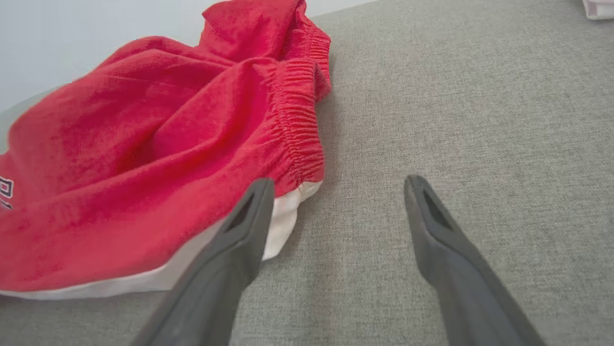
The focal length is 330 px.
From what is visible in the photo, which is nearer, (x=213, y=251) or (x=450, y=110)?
(x=213, y=251)

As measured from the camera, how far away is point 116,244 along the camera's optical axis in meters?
0.153

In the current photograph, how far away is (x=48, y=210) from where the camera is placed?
0.564 feet

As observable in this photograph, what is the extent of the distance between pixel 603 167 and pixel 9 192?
11.96 inches

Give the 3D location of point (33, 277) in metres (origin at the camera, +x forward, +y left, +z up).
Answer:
(0.154, 0.120, -0.046)

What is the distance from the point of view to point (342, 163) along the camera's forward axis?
0.578 ft

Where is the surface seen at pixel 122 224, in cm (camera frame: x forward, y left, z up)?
(16.2, 8.5, -2.4)

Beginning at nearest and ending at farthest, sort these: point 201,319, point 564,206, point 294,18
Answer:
1. point 201,319
2. point 564,206
3. point 294,18

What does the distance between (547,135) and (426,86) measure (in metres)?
0.077

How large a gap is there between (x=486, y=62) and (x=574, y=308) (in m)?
0.157

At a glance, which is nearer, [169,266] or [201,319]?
[201,319]

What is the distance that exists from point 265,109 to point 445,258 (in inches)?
4.32

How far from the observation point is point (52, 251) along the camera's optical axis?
0.162m

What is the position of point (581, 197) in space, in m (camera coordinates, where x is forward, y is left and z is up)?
(0.119, -0.113, -0.010)

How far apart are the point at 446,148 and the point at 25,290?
20.1cm

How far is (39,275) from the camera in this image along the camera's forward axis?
15.5 cm

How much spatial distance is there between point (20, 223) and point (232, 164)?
0.387 feet

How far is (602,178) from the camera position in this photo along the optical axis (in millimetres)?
121

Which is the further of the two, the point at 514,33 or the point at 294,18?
the point at 294,18

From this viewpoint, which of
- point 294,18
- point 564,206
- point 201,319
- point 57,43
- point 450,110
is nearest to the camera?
point 201,319

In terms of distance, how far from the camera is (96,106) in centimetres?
18.3

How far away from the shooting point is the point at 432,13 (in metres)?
0.280

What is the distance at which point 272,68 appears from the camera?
16.2 cm
